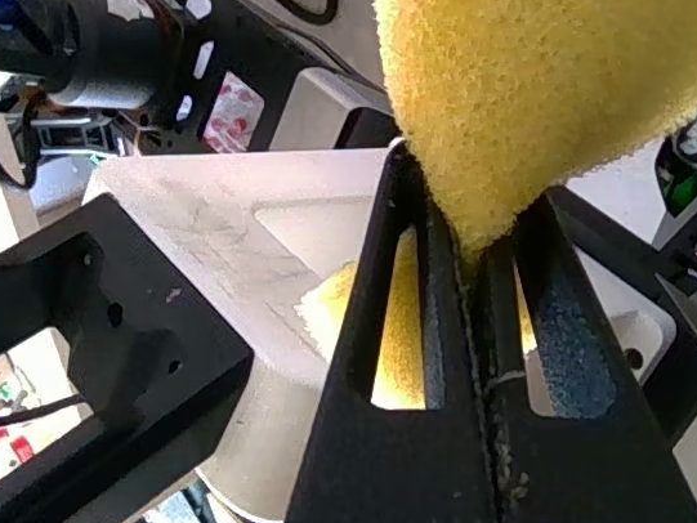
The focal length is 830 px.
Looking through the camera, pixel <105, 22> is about 56.6 centimeters away.
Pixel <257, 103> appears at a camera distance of 57.0 centimeters.
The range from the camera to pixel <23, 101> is 56.4 centimeters.
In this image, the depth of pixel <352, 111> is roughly 50.9 centimeters.
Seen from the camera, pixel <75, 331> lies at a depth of 29.2 centimeters.
